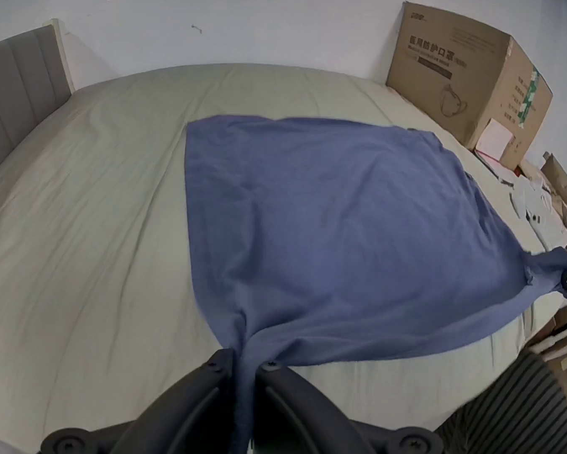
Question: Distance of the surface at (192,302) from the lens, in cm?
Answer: Close to 19.5 cm.

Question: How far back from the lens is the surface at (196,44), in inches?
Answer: Depth: 30.2 in.

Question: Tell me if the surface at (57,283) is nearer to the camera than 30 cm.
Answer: yes

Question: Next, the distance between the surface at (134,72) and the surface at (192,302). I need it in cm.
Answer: About 107.6 cm, straight-line.

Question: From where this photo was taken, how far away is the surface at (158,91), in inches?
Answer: The camera is 21.9 in from the surface at (158,91).

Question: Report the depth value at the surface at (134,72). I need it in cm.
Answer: Estimated at 75.8 cm.

